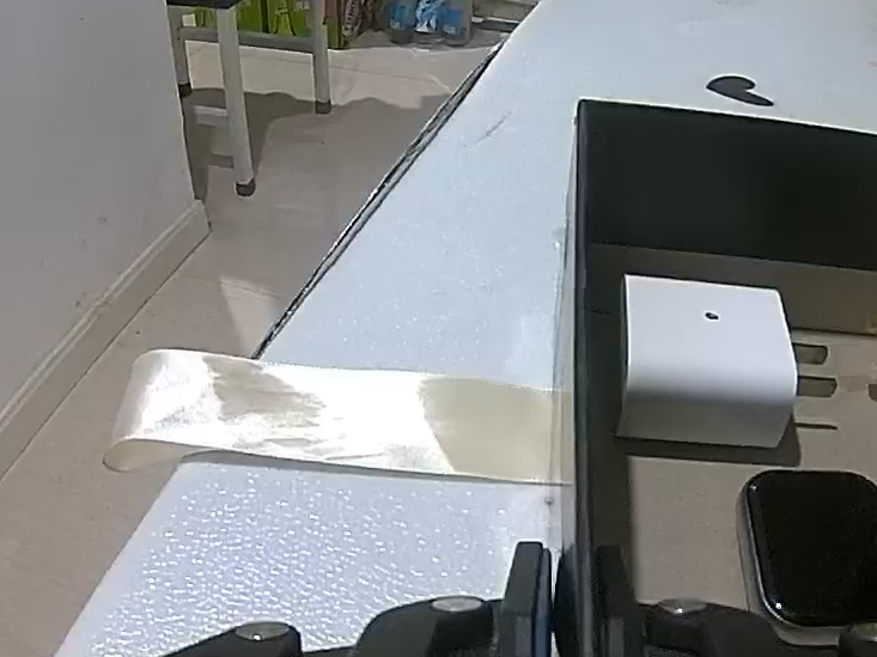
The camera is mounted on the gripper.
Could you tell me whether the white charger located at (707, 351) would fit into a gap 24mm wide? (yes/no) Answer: No.
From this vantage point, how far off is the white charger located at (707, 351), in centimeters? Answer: Maybe 21.0cm.
